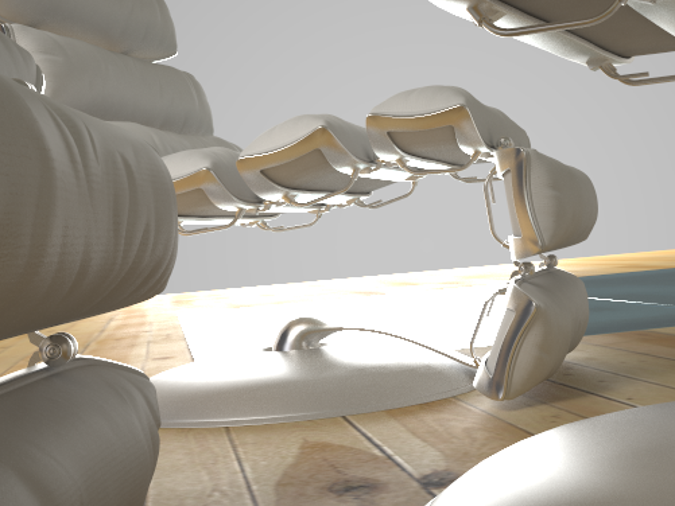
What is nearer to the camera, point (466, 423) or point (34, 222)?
point (34, 222)

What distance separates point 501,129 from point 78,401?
3.26 ft

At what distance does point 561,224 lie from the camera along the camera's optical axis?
53.6 inches

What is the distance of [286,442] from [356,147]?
1.29ft

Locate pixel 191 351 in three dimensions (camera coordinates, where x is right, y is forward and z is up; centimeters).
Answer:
(-31, 264, -21)

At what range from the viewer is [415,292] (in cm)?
455

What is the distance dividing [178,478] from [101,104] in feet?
2.17

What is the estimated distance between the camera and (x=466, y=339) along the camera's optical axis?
233 centimetres

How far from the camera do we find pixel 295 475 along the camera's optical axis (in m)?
1.10

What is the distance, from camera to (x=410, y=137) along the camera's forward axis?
4.62 ft

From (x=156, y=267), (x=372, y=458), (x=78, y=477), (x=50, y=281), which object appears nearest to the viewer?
(x=50, y=281)

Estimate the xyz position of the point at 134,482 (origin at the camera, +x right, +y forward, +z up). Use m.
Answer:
(-0.12, 0.72, -0.13)

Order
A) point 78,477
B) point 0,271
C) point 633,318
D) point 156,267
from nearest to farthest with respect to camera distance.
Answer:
1. point 0,271
2. point 78,477
3. point 156,267
4. point 633,318

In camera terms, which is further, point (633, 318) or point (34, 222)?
point (633, 318)

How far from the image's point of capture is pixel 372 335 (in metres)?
2.64

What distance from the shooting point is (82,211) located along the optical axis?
537 mm

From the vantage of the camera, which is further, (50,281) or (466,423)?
(466,423)

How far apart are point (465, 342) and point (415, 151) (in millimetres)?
875

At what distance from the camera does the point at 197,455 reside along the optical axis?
4.16 ft

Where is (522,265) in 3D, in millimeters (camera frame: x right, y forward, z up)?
(229, 1470, -16)

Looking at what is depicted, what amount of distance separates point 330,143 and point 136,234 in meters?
0.77

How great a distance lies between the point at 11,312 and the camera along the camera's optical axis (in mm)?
483

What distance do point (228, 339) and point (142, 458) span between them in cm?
217
